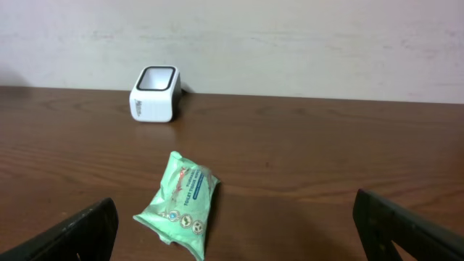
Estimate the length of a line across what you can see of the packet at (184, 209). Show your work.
Physical size ≈ 10.1 cm
Opposite edges: (165, 243), (209, 169)
Apparent size = √((209 - 165)² + (243 - 169)²) = 86 px
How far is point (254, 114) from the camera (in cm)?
50.9
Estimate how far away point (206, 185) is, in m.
0.285
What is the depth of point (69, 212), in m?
0.294
